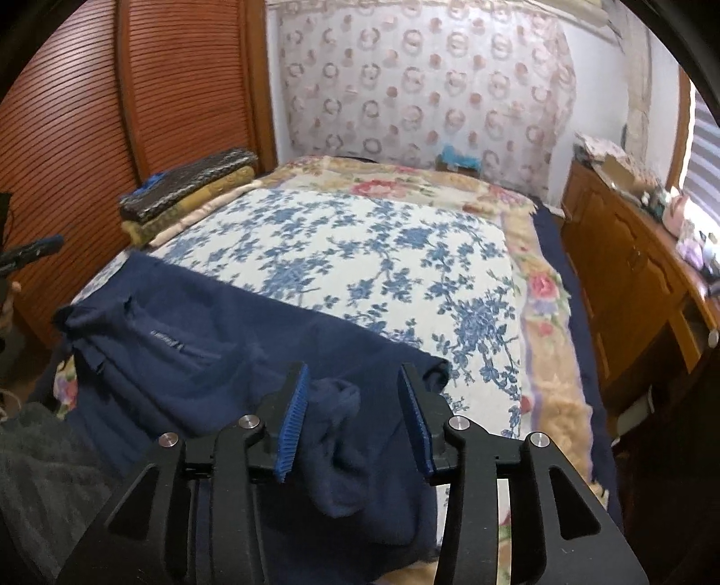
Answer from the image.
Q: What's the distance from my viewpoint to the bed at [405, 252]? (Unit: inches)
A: 14.5 in
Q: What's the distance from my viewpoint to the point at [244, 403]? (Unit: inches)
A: 7.7 in
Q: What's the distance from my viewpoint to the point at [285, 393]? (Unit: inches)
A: 3.6 in
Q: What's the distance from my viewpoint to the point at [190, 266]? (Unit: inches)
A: 14.3 in
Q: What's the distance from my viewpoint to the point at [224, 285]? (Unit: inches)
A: 12.0 in
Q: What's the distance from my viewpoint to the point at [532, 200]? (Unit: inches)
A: 48.1 in
